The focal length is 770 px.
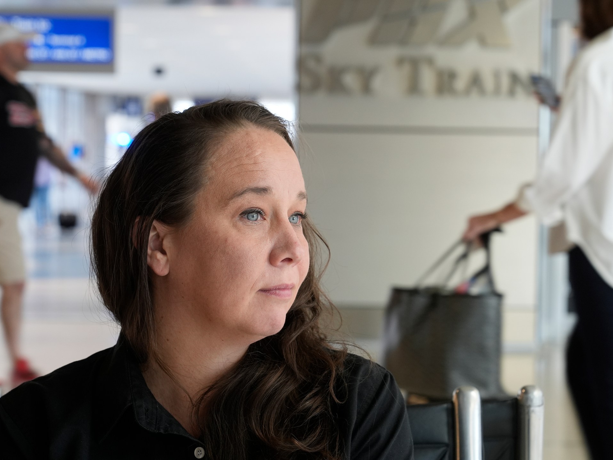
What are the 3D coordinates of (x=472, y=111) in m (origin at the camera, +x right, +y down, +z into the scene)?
(1.16, -0.83, 5.38)

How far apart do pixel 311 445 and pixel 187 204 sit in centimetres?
39

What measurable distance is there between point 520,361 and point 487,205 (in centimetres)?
110

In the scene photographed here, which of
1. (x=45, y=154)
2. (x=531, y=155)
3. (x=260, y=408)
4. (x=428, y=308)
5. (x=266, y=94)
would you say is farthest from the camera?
(x=266, y=94)

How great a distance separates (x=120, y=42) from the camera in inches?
555

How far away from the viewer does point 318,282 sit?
135 centimetres

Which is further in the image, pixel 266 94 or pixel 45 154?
pixel 266 94

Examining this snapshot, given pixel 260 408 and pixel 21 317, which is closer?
pixel 260 408

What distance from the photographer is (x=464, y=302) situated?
275cm

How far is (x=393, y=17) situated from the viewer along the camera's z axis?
535 cm

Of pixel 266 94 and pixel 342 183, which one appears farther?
pixel 266 94

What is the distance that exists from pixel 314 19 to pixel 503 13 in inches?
51.0

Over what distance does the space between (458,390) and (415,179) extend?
431 cm

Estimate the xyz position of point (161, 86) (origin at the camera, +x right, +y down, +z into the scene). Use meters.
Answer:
(-3.84, -3.81, 20.56)

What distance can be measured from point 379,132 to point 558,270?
169cm

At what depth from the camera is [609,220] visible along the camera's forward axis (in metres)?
2.21

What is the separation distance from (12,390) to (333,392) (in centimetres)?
47

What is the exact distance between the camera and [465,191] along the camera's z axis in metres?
5.42

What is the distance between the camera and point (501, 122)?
5376 millimetres

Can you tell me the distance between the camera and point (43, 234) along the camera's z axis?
14.9 metres

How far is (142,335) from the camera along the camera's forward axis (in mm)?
1185

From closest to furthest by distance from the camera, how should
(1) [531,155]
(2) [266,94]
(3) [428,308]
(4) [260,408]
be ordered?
(4) [260,408], (3) [428,308], (1) [531,155], (2) [266,94]

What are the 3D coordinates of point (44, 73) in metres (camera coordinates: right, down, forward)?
(-5.28, -3.15, 15.65)
